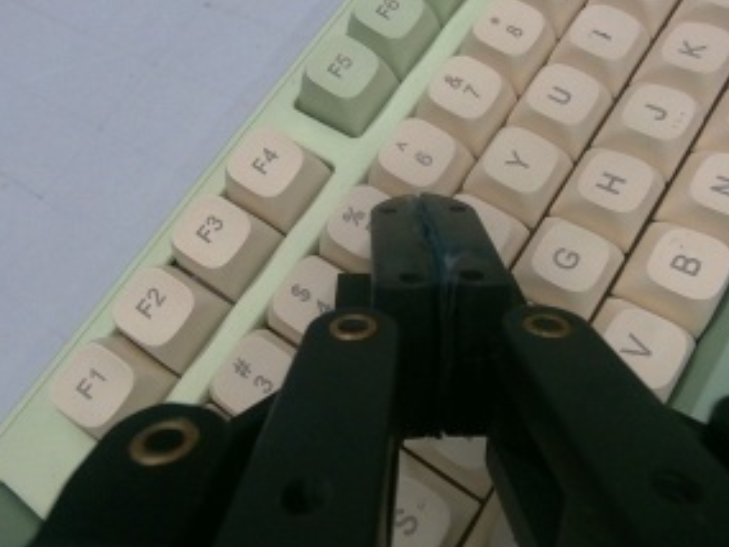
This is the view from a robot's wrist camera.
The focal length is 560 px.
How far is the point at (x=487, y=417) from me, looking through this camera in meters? Close to 0.095 metres.
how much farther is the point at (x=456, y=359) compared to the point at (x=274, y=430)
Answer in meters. About 0.032 metres.
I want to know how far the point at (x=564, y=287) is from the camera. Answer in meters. The point at (x=564, y=287) sits about 0.136 metres away.
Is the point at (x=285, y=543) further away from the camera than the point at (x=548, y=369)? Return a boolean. false
